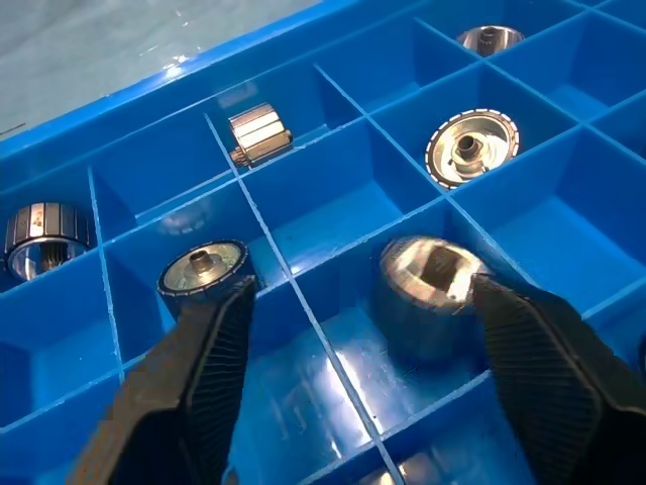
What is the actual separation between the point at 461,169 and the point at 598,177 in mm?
47

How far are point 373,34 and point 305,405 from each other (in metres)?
0.17

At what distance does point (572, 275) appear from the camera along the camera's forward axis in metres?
0.14

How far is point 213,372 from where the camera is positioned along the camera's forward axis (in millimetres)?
70

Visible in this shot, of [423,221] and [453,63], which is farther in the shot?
[453,63]

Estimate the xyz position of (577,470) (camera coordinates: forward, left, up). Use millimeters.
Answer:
(64, -43, -37)

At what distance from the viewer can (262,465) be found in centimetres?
12.7

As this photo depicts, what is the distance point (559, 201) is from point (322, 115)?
115 mm

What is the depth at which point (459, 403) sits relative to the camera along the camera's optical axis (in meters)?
0.10

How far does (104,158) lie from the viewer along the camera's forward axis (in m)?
0.17

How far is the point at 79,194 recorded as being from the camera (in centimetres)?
17.3

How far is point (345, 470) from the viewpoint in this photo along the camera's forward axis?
9.6cm

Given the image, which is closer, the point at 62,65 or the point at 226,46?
the point at 226,46

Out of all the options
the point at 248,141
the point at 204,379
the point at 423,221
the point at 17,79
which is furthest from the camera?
the point at 17,79

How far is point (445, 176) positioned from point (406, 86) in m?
0.08

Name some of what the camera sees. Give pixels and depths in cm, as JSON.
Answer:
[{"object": "roller", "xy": [429, 293], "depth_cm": 11.5}]

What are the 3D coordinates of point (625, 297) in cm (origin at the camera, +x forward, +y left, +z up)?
(10.6, -8.3, -1.5)

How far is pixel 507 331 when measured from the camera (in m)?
0.09
